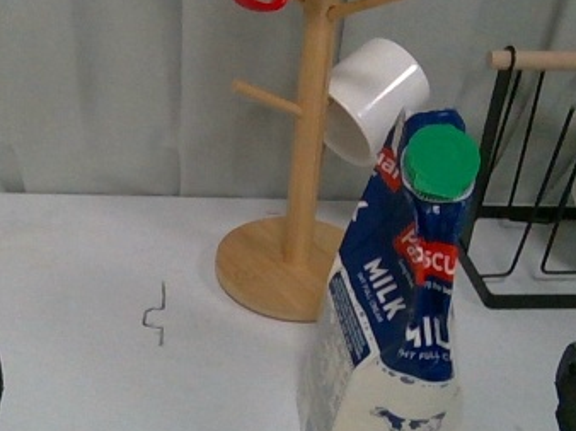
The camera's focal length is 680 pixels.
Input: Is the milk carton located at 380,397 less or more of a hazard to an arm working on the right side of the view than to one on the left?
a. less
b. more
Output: b
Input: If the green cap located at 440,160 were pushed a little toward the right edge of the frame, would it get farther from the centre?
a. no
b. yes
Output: b
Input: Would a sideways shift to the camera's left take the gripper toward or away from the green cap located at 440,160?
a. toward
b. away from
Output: b
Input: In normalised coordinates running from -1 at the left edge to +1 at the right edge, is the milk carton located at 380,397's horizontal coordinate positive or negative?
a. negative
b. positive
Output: b
